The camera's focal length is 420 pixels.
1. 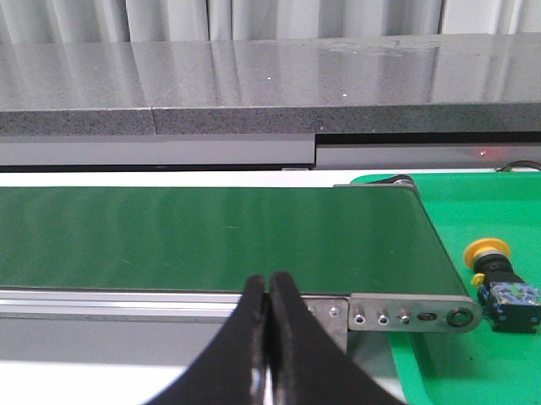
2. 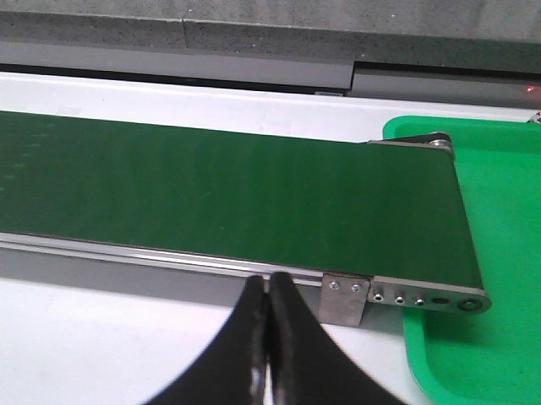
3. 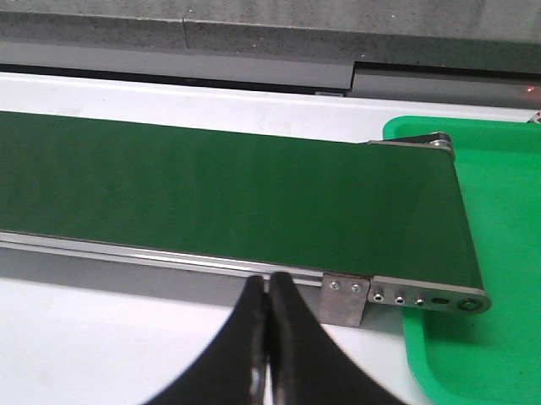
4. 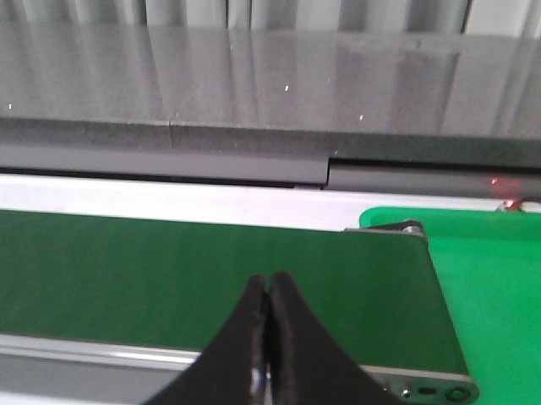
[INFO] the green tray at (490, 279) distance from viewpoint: 445 mm
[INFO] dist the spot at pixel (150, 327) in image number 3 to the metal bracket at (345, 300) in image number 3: 158 mm
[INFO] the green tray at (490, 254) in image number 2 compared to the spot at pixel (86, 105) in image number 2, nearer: the green tray at (490, 254) in image number 2
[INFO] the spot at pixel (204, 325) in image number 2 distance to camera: 340 mm
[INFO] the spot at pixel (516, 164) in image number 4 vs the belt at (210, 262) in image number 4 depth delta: 174 mm
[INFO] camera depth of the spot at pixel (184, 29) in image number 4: 1080 mm
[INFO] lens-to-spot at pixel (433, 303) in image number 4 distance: 326 mm
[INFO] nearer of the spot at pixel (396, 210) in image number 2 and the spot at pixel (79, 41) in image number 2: the spot at pixel (396, 210) in image number 2
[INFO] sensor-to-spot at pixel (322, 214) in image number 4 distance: 550 mm
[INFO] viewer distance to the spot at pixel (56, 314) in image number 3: 346 mm
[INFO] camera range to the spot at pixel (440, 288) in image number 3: 281 mm
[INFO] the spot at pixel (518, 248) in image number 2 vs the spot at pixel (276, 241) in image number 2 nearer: the spot at pixel (276, 241) in image number 2
